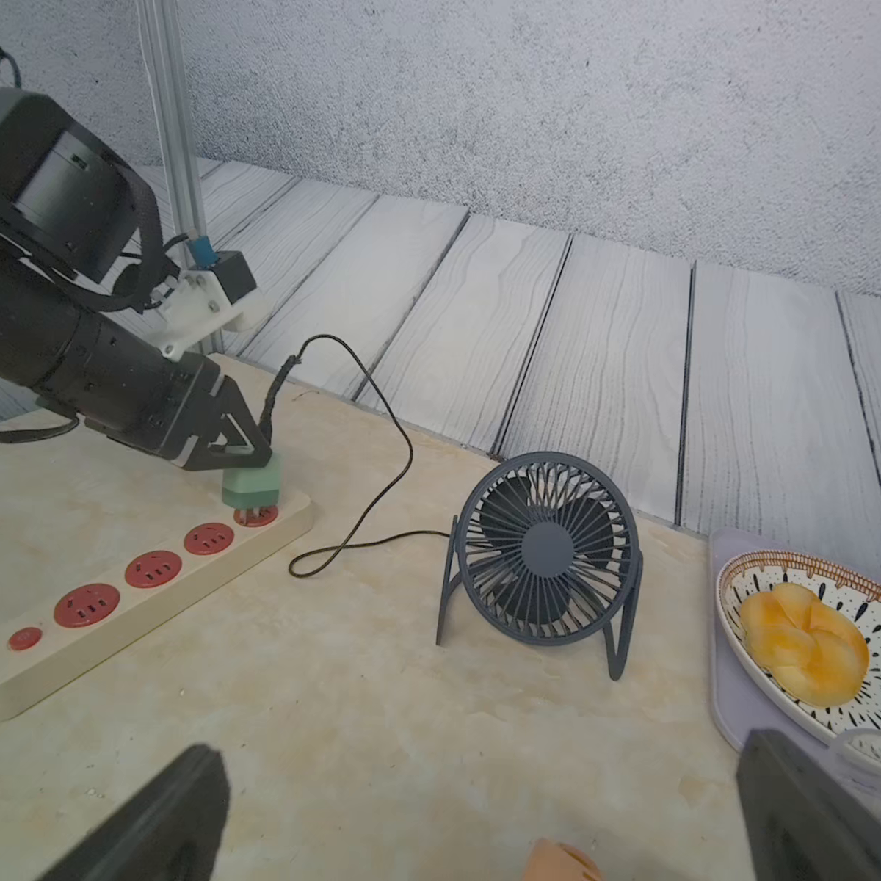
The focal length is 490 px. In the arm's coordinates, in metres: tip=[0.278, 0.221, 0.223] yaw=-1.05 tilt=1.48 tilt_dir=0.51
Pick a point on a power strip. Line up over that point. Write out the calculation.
Power strip: at (128, 602)
Going straight down, the gripper lands: below the picture
Offset right in the picture ~ -0.215 m
Offset up in the picture ~ 0.191 m
Picture right, in the arm's axes = (cos(yaw), sin(yaw)) = (cos(-1.05), sin(-1.05)) = (0.498, -0.867)
Picture up, in the arm's axes = (-sin(yaw), cos(yaw)) = (0.867, 0.498)
Move = offset right * picture right + offset up * picture up = -0.215 * (0.498, -0.867) + 0.191 * (0.867, 0.498) = (0.059, 0.282) m
Target = tip + move = (0.278, 0.221) + (0.059, 0.282) = (0.337, 0.503) m
Distance to move = sqrt(0.059**2 + 0.282**2) = 0.288 m
Lined up before the move (within 0.02 m)? 0.288 >= 0.02, so no
